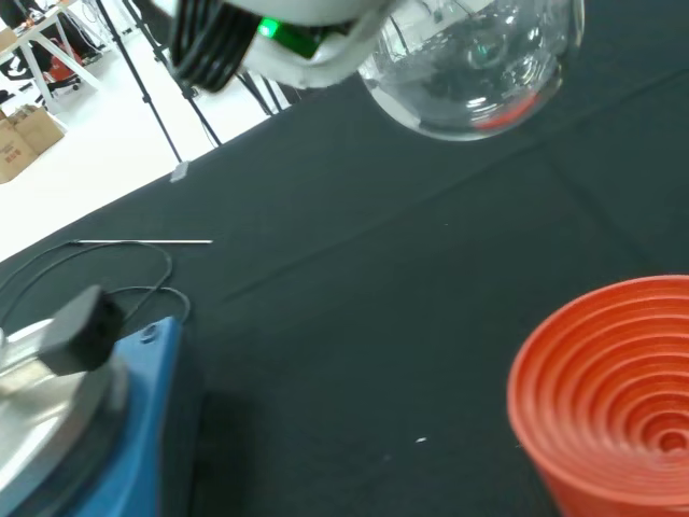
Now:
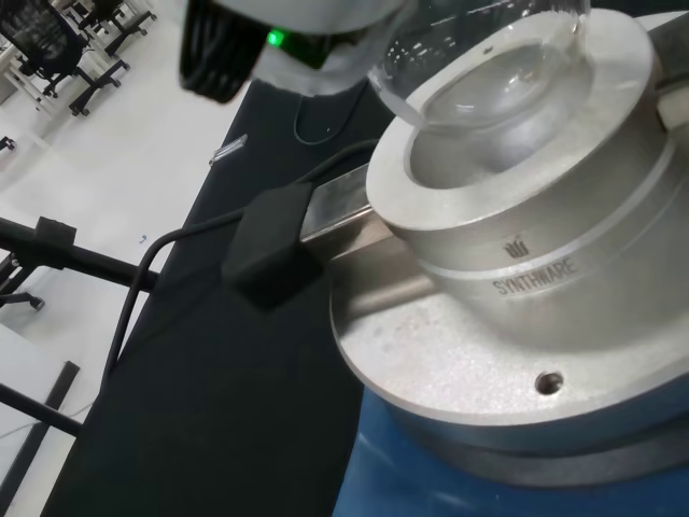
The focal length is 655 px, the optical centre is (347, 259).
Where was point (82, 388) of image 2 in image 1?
out of view
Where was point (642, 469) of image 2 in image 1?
out of view
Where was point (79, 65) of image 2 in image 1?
out of view
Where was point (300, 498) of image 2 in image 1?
out of view
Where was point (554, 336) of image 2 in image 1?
out of view
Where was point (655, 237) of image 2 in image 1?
out of view
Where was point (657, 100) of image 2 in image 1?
out of view
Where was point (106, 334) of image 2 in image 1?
out of view
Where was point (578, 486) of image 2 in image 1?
out of view
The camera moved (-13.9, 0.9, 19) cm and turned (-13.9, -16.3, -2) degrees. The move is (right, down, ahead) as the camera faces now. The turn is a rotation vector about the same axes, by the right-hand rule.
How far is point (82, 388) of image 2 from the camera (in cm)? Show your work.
In image 1: out of view, so can't triangulate
Depth: about 226.9 cm
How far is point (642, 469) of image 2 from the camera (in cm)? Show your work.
In image 1: out of view, so can't triangulate
Depth: about 14.2 cm
